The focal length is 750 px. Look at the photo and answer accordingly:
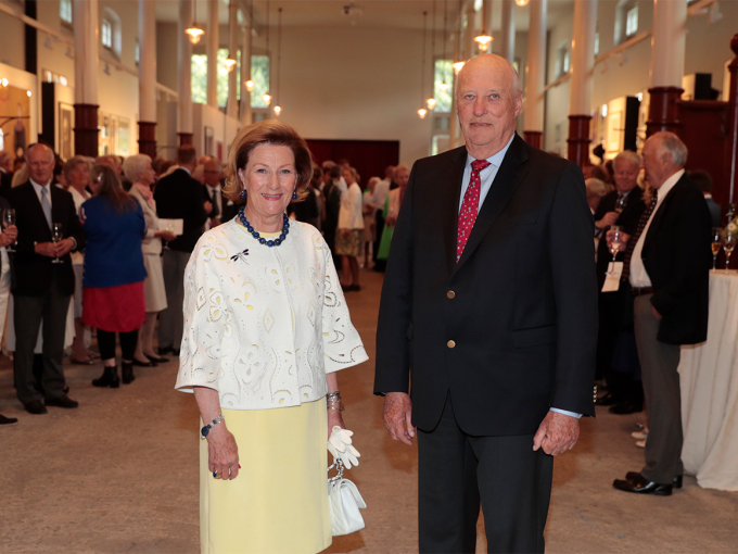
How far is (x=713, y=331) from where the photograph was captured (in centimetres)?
418

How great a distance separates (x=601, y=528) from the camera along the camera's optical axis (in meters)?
3.48

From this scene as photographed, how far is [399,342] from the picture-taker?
224 centimetres

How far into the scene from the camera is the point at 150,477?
404cm

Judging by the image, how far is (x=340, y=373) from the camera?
6.80 metres

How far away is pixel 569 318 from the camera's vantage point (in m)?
2.01

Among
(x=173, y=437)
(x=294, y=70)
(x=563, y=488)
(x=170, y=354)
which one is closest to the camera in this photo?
(x=563, y=488)

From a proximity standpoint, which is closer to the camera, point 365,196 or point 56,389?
point 56,389

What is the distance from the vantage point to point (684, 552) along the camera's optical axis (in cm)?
326

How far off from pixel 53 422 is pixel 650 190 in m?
4.42

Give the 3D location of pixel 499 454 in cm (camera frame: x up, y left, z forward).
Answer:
(-49, -36, 207)

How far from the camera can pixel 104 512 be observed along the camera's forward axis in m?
3.59

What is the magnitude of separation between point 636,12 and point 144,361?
14578mm

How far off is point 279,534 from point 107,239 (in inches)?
159

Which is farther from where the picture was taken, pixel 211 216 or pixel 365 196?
pixel 365 196

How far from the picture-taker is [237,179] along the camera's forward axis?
2.22 meters

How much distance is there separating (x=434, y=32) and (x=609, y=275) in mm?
22674

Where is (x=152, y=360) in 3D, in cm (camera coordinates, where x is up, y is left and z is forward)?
(-75, 196, 681)

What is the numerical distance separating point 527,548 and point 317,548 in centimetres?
60

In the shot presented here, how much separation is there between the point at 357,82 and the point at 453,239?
82.4 ft

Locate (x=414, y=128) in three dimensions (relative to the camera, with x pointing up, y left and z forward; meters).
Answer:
(5.22, -1.59, 26.58)

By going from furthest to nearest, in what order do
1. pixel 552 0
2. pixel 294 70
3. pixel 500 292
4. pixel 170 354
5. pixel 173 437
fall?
pixel 294 70, pixel 552 0, pixel 170 354, pixel 173 437, pixel 500 292

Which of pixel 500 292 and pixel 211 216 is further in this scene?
pixel 211 216
